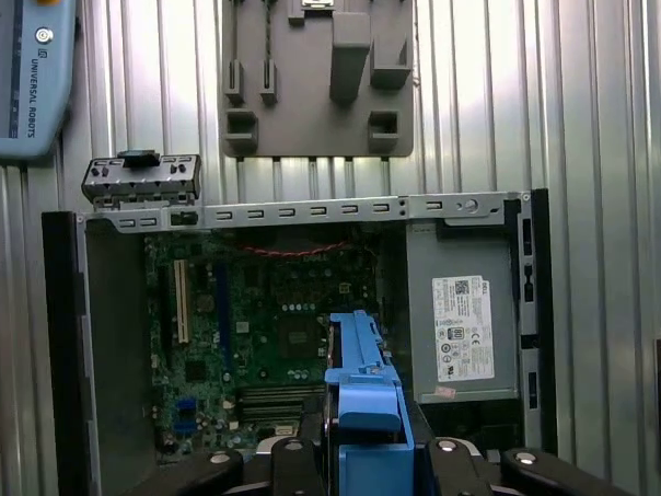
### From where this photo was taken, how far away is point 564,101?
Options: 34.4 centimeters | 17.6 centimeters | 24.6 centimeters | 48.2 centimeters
48.2 centimeters

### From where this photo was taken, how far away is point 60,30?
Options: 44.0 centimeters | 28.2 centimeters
44.0 centimeters

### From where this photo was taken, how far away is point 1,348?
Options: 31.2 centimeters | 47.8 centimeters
47.8 centimeters

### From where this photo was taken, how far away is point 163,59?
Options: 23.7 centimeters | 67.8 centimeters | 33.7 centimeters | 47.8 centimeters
47.8 centimeters

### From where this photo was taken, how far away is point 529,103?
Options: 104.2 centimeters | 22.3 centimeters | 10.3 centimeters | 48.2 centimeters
48.2 centimeters

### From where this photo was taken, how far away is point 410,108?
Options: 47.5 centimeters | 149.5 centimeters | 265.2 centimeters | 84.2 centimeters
47.5 centimeters

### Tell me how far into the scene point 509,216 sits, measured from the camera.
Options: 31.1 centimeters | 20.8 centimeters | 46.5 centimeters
31.1 centimeters

